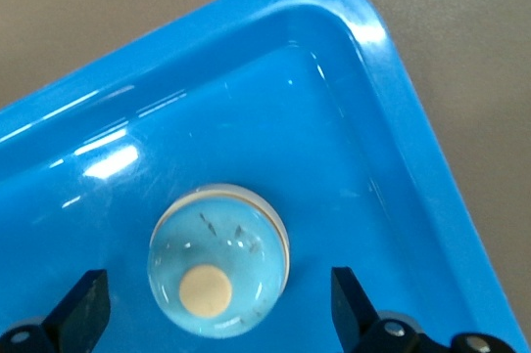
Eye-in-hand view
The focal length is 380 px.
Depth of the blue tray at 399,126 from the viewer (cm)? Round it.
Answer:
Its depth is about 15 centimeters.
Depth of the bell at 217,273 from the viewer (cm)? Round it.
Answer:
Its depth is about 14 centimeters.
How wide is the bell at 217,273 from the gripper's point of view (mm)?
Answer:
60 millimeters or so.
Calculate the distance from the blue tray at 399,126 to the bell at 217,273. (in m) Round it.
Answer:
roughly 0.09 meters
